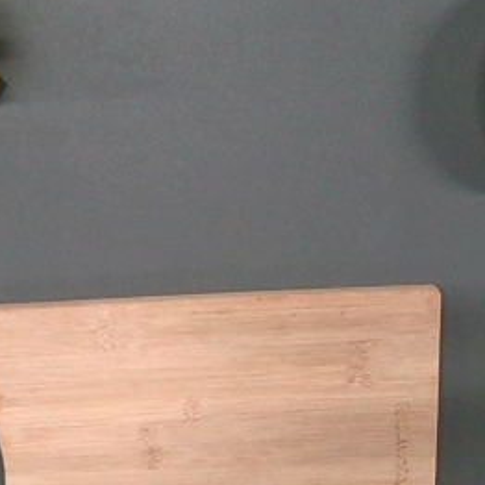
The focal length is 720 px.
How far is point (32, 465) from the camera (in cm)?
54.0
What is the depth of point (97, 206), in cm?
49.9
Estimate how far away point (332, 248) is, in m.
0.507
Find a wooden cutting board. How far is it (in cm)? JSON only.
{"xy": [224, 439], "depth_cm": 53.4}
